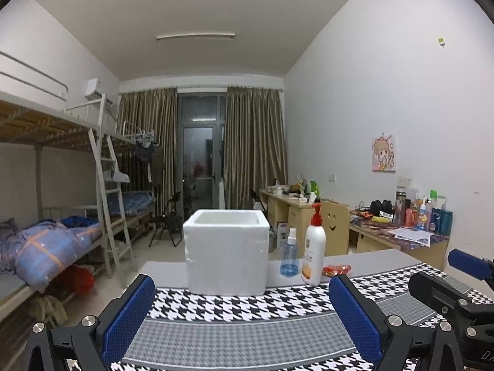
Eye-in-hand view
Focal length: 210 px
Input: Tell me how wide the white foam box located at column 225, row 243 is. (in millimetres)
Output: 169
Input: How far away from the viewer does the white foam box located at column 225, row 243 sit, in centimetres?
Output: 41.5
